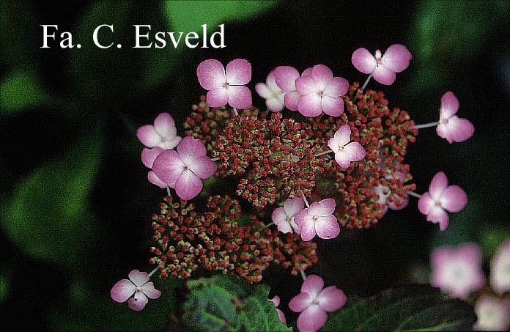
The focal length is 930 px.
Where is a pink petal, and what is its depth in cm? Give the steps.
Position in the image: (168, 166)
Opposite edges: (166, 182), (170, 149)
Apparent size = √((170 - 166)² + (182 - 149)²) = 33 px
Real size ≈ 1.6 cm
Depth = focal length × real size / apparent size = 930 × 1.6 / 33 = 45.1 cm
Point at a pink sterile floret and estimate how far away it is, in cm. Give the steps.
Position in the image: (185, 167)
Opposite edges: (167, 185), (204, 147)
Apparent size = √((204 - 167)² + (185 - 147)²) = 53 px
Real size ≈ 2.5 cm
Depth = focal length × real size / apparent size = 930 × 2.5 / 53 = 43.9 cm
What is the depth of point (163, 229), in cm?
45.7
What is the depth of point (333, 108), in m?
0.453
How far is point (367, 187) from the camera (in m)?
0.468
